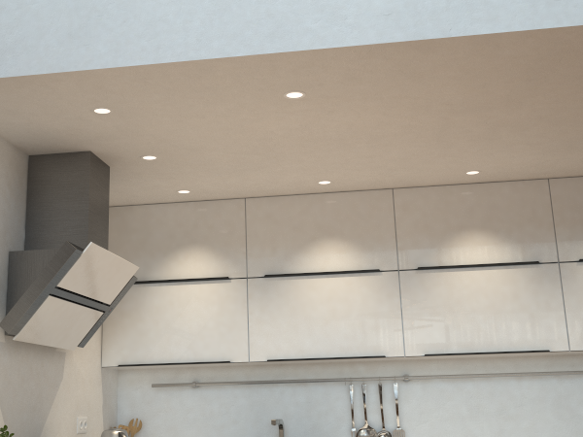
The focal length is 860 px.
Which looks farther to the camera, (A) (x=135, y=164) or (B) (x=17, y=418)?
(A) (x=135, y=164)

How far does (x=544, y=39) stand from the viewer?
2.99m

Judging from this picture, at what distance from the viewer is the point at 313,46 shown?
2992mm

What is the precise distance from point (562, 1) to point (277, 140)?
1509 mm

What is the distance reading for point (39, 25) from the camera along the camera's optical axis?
314 centimetres

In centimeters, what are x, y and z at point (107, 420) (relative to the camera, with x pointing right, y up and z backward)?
(-107, -117, -504)

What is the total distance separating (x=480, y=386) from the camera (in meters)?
5.01

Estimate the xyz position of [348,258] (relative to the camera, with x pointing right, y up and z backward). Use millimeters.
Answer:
(320, -226, -4925)

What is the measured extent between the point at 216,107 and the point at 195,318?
1.78 meters

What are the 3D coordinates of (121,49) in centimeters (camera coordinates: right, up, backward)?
(-62, 62, -308)

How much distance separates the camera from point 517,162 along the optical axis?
4544mm

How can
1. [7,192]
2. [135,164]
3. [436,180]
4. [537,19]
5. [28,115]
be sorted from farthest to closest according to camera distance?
[436,180]
[135,164]
[7,192]
[28,115]
[537,19]

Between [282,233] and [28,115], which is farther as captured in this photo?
[282,233]

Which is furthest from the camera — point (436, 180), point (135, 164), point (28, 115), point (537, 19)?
point (436, 180)

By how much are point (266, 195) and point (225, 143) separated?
1.07 m

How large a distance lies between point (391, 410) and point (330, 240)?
1031mm

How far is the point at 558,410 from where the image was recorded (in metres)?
4.93

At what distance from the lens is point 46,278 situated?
362 cm

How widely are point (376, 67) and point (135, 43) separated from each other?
2.92ft

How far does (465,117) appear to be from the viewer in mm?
3780

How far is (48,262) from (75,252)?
21cm

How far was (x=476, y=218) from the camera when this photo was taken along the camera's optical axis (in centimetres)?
489
